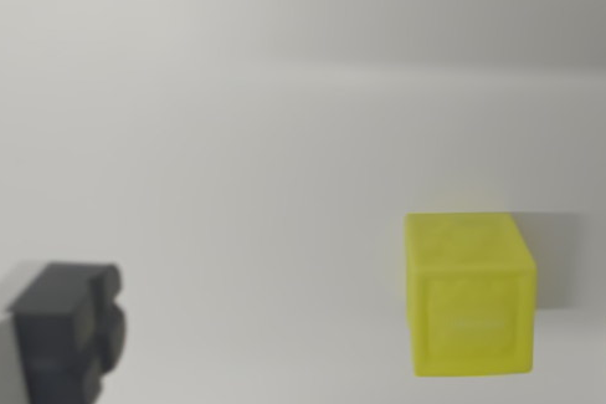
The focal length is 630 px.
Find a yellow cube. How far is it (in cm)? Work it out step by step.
Location: (471, 269)
Opposite edges: (470, 214), (472, 375)
Size in the image = √((472 - 470)² + (375 - 214)²) = 161 px
True size ≈ 7.5 cm
Depth = focal length × true size / size in the image = 630 × 7.5 / 161 = 29.3 cm
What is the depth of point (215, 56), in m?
0.30
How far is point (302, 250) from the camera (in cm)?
32.7
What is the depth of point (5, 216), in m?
0.32
